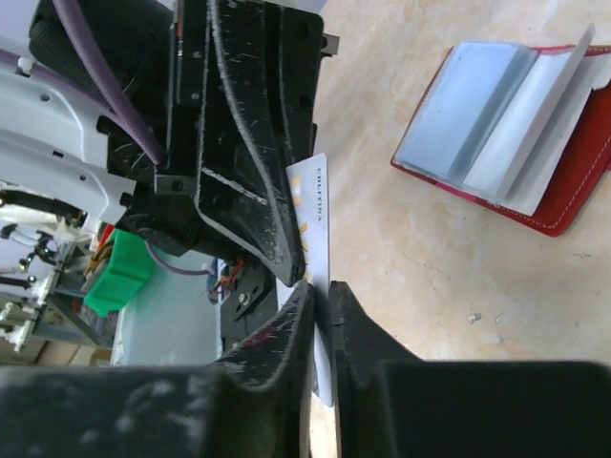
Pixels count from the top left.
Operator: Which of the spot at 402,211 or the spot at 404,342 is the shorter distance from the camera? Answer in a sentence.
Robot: Comparing the spot at 402,211 with the spot at 404,342, the nearer to the camera is the spot at 404,342.
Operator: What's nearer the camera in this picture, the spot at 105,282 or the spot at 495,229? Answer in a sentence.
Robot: Between the spot at 105,282 and the spot at 495,229, the one that comes first in depth is the spot at 495,229.
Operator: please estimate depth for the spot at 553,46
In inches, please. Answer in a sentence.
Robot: The spot at 553,46 sits 9.5 inches from the camera.
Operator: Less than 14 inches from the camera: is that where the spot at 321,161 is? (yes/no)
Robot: yes
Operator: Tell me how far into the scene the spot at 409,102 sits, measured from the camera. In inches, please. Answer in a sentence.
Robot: The z-distance from the camera to the spot at 409,102 is 13.6 inches.
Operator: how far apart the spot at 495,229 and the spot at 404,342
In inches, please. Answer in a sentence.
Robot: The straight-line distance between the spot at 495,229 and the spot at 404,342 is 3.6 inches.
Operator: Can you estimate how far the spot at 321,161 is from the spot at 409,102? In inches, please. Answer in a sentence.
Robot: A string stretched from the spot at 409,102 to the spot at 321,161 would measure 9.3 inches.
